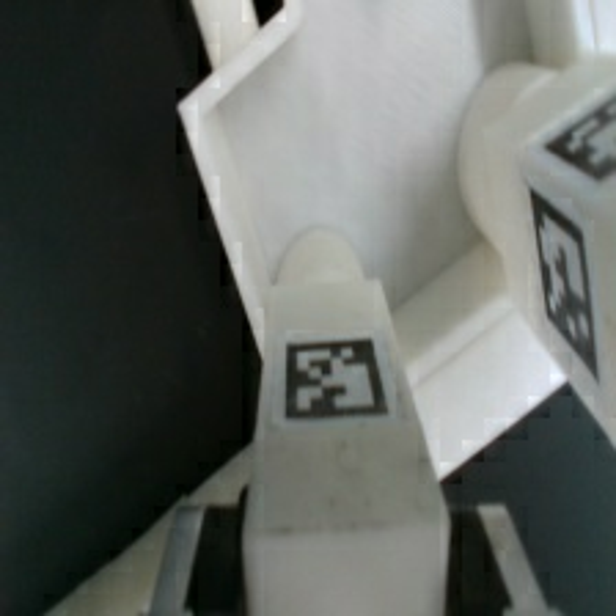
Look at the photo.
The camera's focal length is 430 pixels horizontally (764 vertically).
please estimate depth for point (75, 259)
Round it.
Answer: That's 15 centimetres.
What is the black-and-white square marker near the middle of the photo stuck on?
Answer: A white blocky finger-like part
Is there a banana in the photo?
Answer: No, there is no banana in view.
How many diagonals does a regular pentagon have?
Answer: A regular pentagon has five diagonals.
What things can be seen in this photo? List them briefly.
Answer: White blocky parts with black-and-white square markers, a white tray-like piece, dark surfaces
